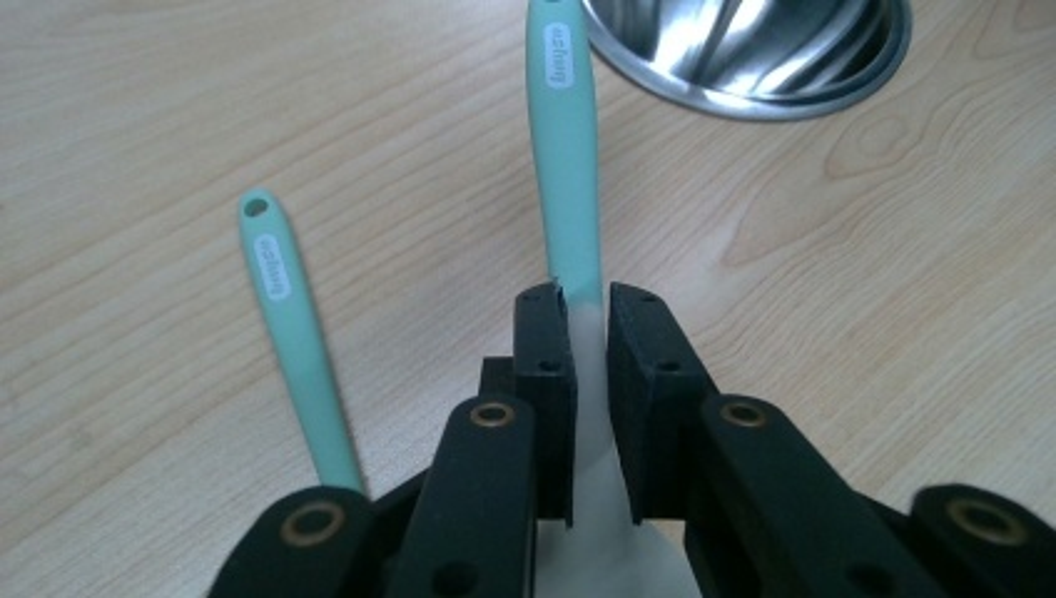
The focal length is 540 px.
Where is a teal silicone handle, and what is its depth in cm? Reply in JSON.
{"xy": [270, 245], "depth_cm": 16.9}
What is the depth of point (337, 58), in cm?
21.2
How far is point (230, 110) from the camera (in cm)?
20.0
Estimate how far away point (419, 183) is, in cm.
18.8
